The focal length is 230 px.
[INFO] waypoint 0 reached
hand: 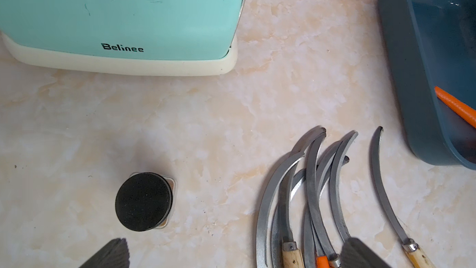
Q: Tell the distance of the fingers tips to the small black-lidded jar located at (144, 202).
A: 10.9 cm
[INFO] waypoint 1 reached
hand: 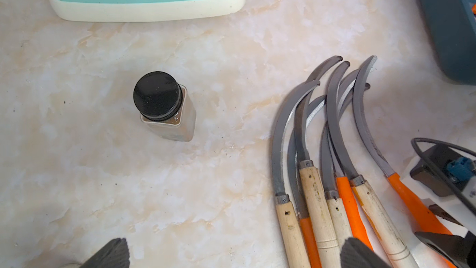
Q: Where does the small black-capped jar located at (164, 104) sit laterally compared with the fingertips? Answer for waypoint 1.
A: Left: 6.1 cm
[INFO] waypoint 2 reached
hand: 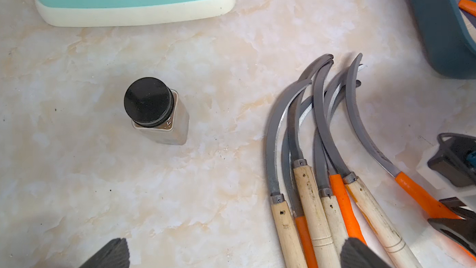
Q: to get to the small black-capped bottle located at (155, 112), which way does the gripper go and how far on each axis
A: Left: 6.8 cm, up: 0.4 cm, forward: 12.5 cm
